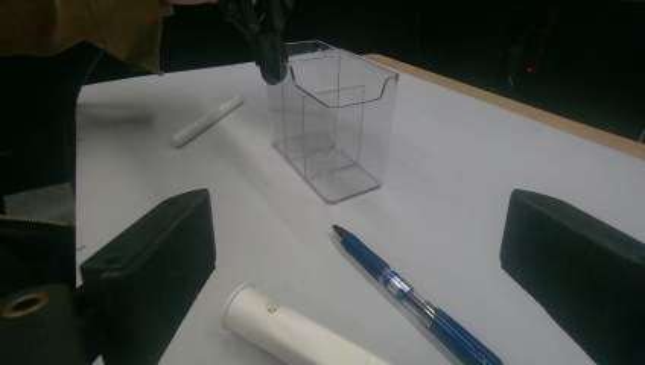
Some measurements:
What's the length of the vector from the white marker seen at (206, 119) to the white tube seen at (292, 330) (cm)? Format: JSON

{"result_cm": 30.6}

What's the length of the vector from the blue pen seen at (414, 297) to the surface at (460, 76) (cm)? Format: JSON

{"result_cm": 158.7}

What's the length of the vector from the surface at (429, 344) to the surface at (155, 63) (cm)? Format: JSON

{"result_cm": 41.8}

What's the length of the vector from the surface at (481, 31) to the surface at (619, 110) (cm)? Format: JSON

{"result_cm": 70.4}

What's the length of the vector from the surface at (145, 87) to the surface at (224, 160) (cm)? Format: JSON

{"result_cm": 28.6}

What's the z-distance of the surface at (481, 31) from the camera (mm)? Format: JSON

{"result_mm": 1431}

